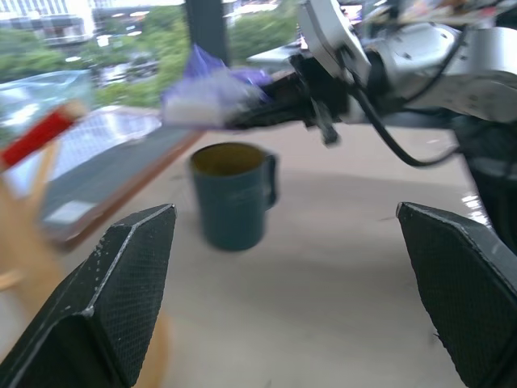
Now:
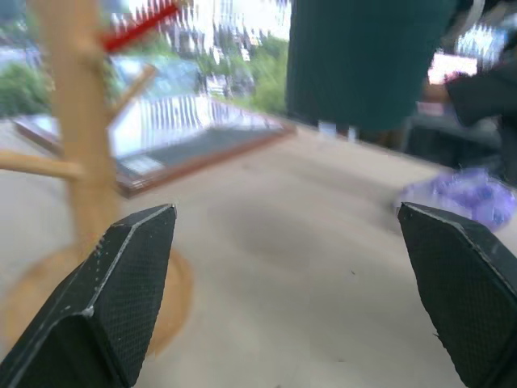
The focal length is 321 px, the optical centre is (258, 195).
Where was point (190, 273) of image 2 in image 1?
hidden
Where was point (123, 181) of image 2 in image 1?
[58, 236]
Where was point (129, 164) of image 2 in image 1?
[58, 217]
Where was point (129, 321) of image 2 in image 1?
on the gripper
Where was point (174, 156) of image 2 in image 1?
[101, 189]
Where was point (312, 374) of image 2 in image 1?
[292, 361]
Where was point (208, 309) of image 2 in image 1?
[187, 338]
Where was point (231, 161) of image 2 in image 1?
[160, 174]
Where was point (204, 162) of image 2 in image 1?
[134, 186]
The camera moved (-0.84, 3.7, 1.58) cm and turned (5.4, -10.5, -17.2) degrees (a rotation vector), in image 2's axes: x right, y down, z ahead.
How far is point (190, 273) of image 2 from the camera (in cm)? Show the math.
Same point in image 1: hidden, so can't triangulate
Depth ~ 24.8 cm
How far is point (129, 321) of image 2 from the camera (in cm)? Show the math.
Same point in image 1: it moves with the camera, so can't triangulate
Depth ~ 6.8 cm
